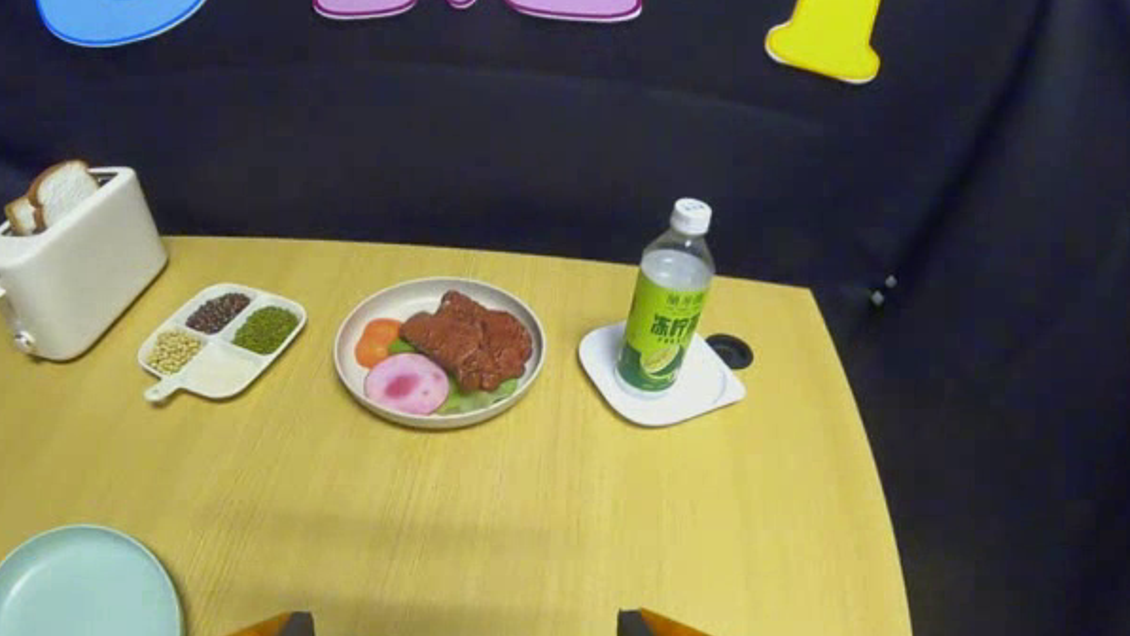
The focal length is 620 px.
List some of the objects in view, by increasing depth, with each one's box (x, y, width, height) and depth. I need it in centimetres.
- green plastic bottle: [617, 199, 97, 193], 45.4 cm
- bread slice: [30, 159, 68, 70], 56.1 cm
- white coaster: [577, 322, 169, 106], 56.2 cm
- plate of food: [333, 276, 212, 154], 57.9 cm
- white divided dish: [136, 282, 171, 121], 59.0 cm

